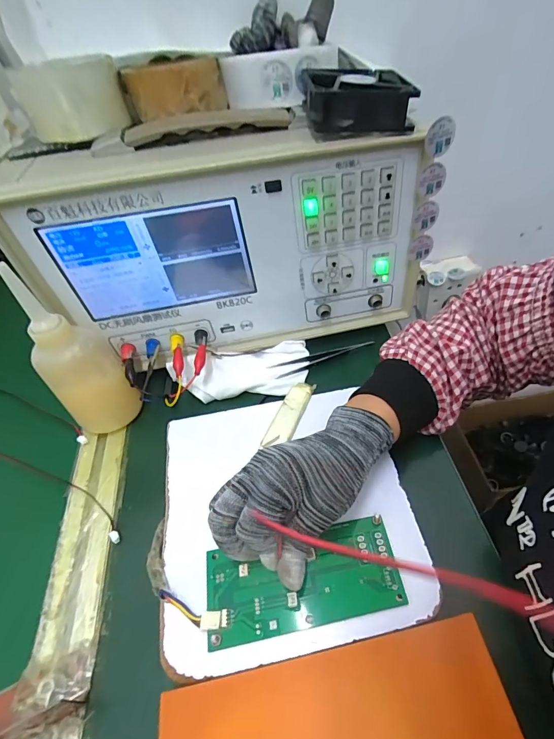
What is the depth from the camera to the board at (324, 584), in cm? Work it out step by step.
Edges: (207, 631), (403, 584)
Real size parallel to the image plane ≈ 14.3 cm
Size in pixels = √((403 − 207)² + (631 − 584)²) = 202 px
Focal length ≈ 380 px
Depth = focal length × real size / size in pixels = 380 × 14.3 / 202 = 26.9 cm
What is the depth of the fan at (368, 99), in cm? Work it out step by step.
Edges: (304, 94), (420, 94)
Real size parallel to the image plane ≈ 9.3 cm
Size in pixels = 420 − 304 = 116 px
Depth = focal length × real size / size in pixels = 380 × 9.3 / 116 = 30.5 cm
